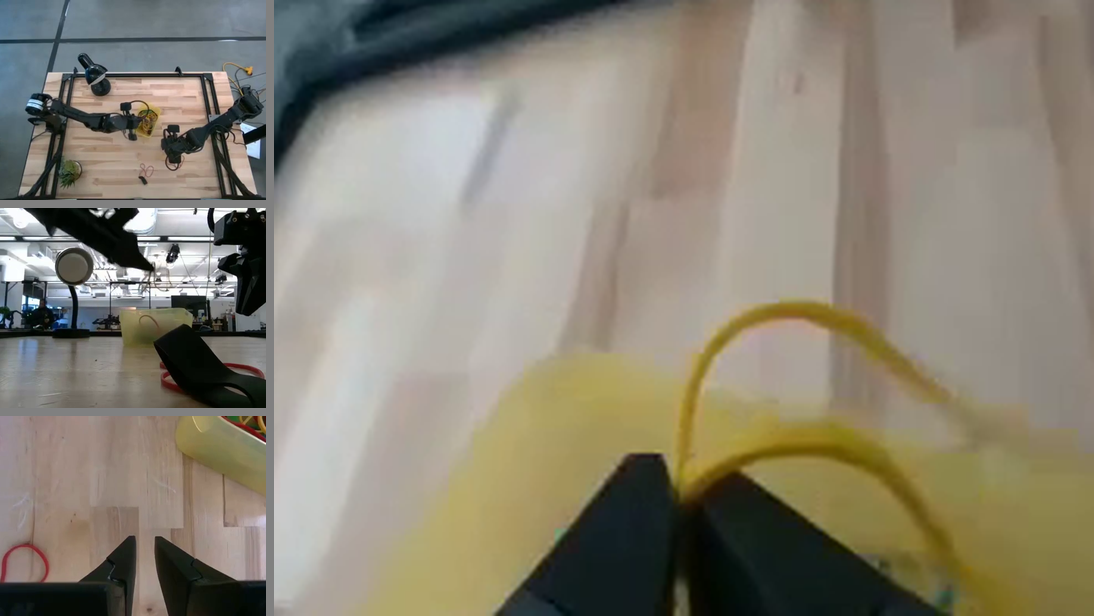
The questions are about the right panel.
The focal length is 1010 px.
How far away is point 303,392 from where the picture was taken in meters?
0.41

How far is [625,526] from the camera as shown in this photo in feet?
0.28

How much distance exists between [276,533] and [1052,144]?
302mm

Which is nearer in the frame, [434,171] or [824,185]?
[824,185]

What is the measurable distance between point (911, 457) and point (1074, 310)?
0.06 metres

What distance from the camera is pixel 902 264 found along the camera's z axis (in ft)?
1.10

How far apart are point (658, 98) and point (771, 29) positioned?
0.06 m

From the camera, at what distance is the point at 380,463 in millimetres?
360

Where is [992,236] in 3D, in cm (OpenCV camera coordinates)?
(9.6, -2.3, 32.8)

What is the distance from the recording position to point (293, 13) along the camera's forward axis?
2921 millimetres

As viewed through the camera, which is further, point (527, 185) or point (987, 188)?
point (527, 185)

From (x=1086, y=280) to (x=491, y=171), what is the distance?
26.3 centimetres

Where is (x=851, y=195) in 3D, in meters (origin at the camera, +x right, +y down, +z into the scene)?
(0.058, -0.039, 0.363)

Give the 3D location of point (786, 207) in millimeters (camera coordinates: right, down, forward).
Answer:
(36, -36, 372)

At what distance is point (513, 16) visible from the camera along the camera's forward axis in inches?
20.71

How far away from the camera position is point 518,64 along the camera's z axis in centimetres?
51.5

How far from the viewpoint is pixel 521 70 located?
0.51m

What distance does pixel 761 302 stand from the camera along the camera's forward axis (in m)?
0.35

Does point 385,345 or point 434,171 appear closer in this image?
point 385,345

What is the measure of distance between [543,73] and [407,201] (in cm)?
9.5

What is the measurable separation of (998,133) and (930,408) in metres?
0.11

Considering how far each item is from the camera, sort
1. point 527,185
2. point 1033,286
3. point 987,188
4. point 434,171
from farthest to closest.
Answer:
point 434,171 → point 527,185 → point 987,188 → point 1033,286

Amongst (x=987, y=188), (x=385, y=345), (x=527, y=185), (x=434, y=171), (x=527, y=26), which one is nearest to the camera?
(x=987, y=188)
